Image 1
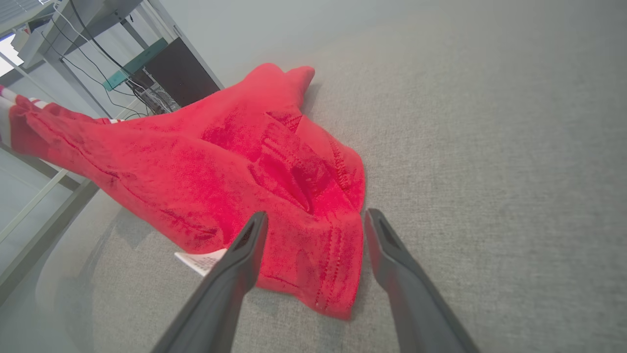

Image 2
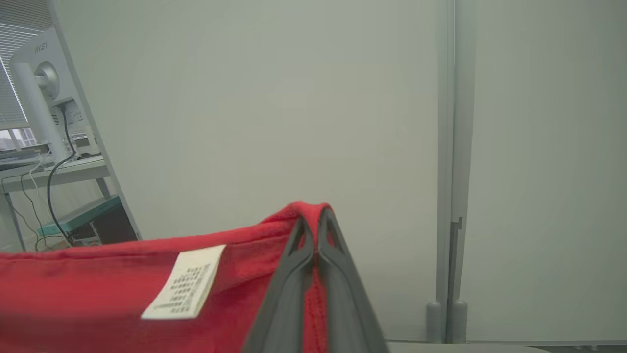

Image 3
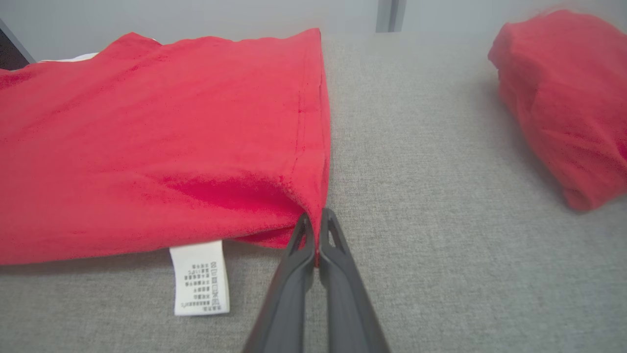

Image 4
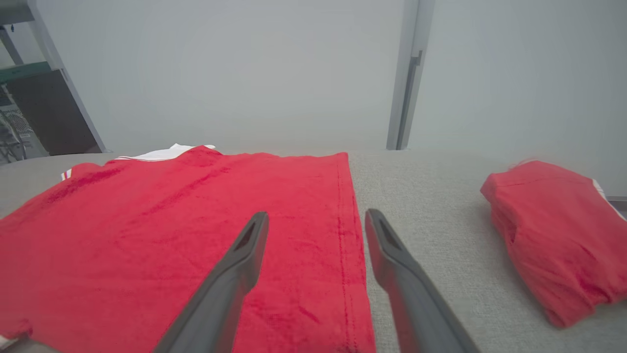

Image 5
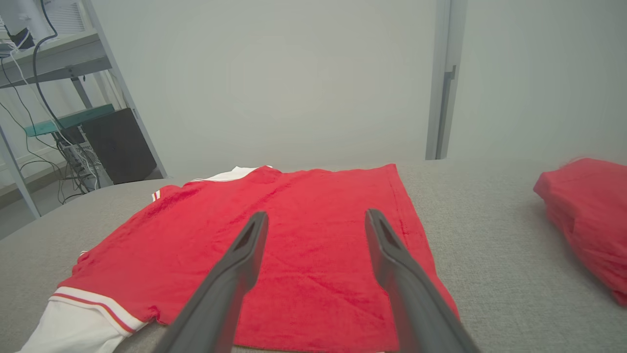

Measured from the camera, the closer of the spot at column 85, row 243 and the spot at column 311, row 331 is the spot at column 311, row 331.
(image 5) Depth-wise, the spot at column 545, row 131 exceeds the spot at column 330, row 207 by 30.8 cm.
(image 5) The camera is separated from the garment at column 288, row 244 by 27.9 cm.
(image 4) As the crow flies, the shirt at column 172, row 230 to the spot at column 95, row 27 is 73.7 cm.
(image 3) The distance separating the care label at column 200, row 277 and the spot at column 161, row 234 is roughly 3.1 cm.
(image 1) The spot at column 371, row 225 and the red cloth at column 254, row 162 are 10.1 cm apart.
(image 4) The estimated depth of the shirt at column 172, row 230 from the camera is 25.5 cm.
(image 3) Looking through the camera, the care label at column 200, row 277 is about 10.5 cm away.
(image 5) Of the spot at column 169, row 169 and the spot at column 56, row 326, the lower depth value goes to the spot at column 56, row 326.
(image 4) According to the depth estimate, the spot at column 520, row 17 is 52.1 cm from the camera.
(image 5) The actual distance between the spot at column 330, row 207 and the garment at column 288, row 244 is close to 8.9 cm.
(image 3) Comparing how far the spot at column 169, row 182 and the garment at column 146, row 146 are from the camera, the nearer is the spot at column 169, row 182.
